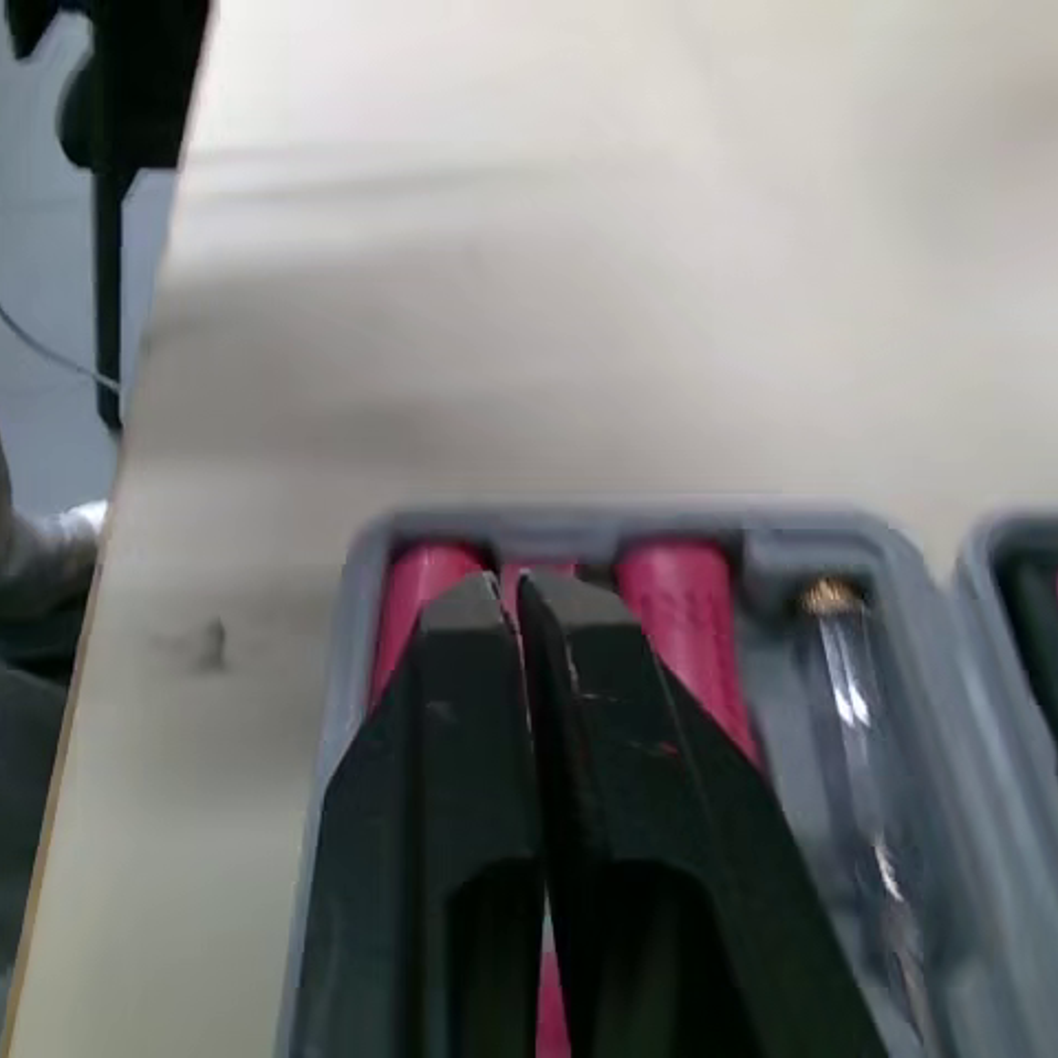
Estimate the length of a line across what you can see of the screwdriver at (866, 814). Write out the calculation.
Real size ~ 7.6 cm
Opposite edges: (828, 578), (895, 989)
Size in pixels = sqrt((895 - 828)**2 + (989 - 578)**2) = 416 px
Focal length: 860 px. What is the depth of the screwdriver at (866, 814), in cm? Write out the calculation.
Distance = focal length * real size / size in pixels = 860 * 7.6 / 416 = 15.7 cm
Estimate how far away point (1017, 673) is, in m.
0.162
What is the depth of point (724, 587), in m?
0.177
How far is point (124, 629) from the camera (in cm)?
20.2
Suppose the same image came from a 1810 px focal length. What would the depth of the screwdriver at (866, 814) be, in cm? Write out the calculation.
Distance = focal length * real size / size in pixels = 1810 * 7.6 / 416 = 33.1 cm
